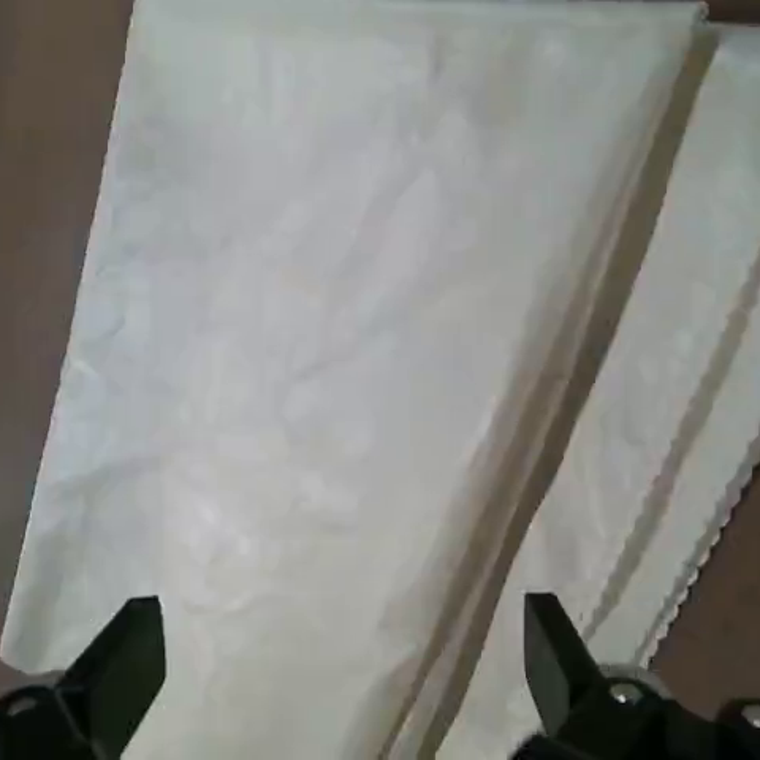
alignment offset from the gripper's centerline to the fabric at (364, 205) (cm; use signs: + is right and down): (0.1, -11.9)
fingers to the fabric at (364, 205) forward along the approach axis (cm): 12.8
